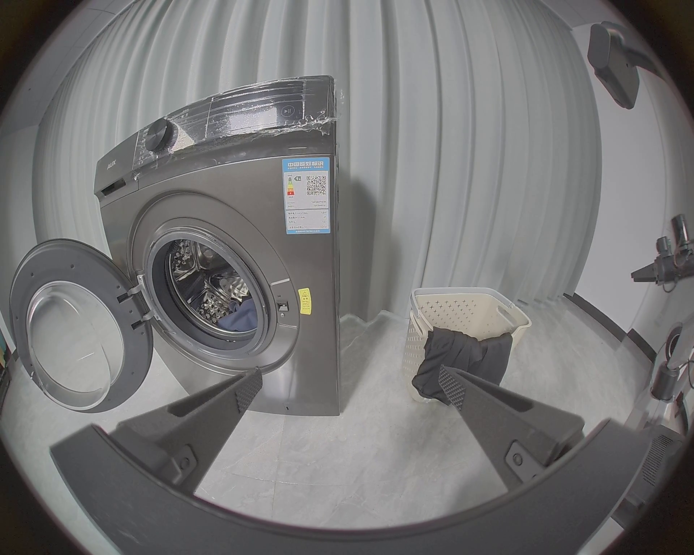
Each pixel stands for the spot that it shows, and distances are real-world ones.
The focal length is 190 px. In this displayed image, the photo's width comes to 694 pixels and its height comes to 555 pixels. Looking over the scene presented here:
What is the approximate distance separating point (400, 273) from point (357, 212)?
0.379 metres

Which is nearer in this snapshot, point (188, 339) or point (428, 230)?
point (188, 339)

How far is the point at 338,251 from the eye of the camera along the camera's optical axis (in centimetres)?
31.7

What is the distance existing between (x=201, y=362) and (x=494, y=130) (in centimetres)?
147.9

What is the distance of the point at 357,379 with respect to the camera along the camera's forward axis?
0.687m

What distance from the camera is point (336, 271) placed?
31.6 cm

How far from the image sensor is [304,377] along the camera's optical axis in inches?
16.77

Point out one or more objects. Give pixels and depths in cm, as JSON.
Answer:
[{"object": "steel drum", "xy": [206, 287], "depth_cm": 63.8}]

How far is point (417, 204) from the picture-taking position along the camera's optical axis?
2.538ft

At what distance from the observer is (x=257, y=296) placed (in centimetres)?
32.6

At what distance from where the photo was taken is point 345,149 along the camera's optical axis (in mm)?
689

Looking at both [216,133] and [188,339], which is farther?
[188,339]

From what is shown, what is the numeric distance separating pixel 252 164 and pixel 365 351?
0.813 meters

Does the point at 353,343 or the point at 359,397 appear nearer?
the point at 359,397

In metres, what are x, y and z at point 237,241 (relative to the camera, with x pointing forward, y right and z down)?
(0.287, -0.183, -0.060)

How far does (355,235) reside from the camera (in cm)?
85.0

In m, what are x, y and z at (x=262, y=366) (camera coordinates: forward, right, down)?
(0.415, -0.206, 0.222)

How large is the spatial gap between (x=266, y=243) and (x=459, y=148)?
896mm
